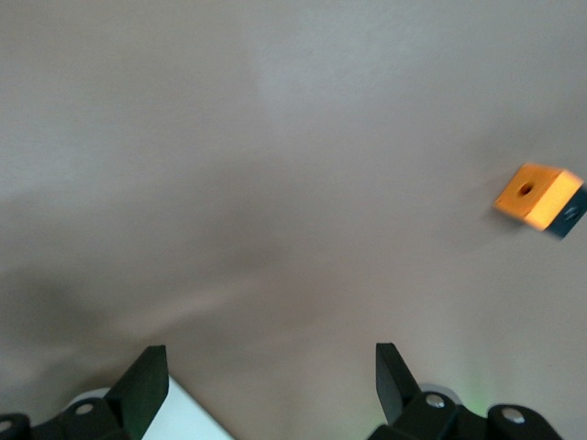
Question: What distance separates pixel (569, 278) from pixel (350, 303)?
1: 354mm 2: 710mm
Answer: 1

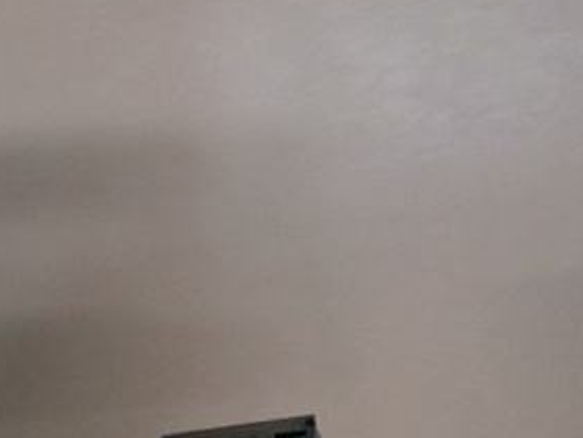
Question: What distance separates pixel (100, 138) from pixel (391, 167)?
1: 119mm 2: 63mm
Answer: 1

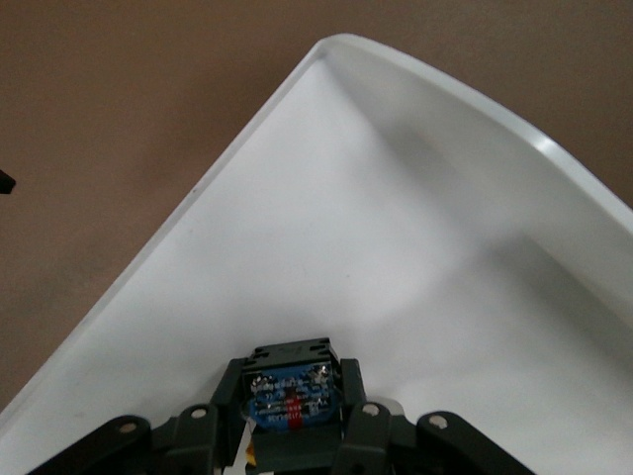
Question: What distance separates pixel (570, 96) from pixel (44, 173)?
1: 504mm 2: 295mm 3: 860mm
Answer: 1

